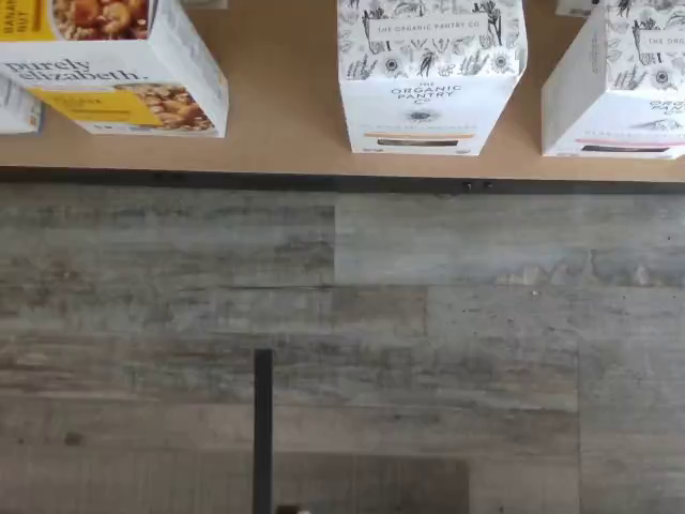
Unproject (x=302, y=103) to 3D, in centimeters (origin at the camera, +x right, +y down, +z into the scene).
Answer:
(-4.7, -15.9, 61.9)

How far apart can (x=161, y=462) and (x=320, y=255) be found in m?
0.267

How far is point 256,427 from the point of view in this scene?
663 mm

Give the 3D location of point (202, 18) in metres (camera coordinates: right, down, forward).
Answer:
(-0.145, -0.243, 0.633)

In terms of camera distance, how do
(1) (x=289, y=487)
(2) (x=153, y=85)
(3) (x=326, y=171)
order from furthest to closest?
(1) (x=289, y=487) → (3) (x=326, y=171) → (2) (x=153, y=85)

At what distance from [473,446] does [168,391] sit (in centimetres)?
31.7

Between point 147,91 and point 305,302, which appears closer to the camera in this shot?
point 147,91

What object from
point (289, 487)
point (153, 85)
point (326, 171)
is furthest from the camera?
point (289, 487)

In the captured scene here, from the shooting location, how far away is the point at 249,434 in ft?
2.173

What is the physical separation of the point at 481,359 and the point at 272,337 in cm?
21.5

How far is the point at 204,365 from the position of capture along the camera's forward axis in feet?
2.204

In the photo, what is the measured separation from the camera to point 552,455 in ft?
2.104

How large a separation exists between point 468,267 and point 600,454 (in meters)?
0.224

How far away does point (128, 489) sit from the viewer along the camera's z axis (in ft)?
2.182

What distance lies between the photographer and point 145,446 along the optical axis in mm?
668

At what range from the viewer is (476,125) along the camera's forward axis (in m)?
0.520

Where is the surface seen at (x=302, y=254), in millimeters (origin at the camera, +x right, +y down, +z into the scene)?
(-52, -15, 679)

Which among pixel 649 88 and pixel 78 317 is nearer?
pixel 649 88

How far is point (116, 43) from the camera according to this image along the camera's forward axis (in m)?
0.425

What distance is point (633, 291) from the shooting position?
2.143 ft

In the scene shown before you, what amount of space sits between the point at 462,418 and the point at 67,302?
43.0cm

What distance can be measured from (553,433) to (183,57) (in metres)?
0.484
